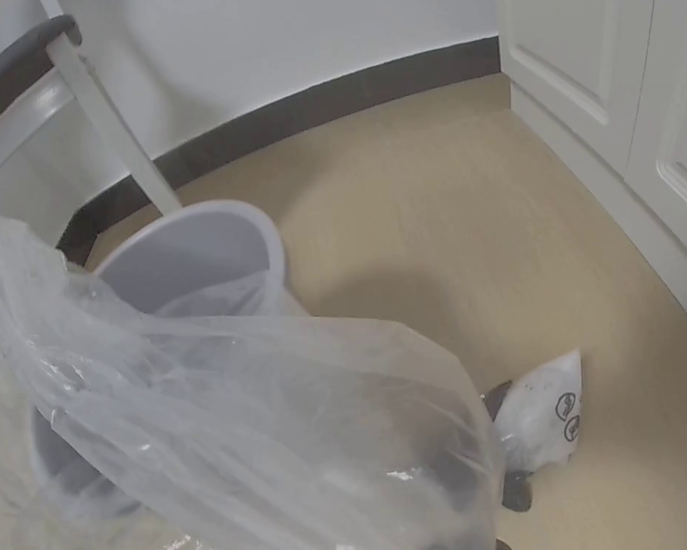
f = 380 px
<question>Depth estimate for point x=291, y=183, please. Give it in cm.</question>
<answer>77.6cm</answer>
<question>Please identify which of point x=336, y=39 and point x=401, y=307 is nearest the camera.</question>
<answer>point x=401, y=307</answer>
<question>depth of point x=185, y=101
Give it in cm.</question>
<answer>84.8cm</answer>
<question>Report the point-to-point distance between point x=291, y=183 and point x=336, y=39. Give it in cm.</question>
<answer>33.7cm</answer>
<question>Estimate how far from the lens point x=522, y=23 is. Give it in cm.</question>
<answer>50.5cm</answer>
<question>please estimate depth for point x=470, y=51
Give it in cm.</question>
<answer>80.7cm</answer>
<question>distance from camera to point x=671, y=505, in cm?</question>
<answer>20.9cm</answer>
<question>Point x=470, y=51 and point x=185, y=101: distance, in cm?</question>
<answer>65.0cm</answer>
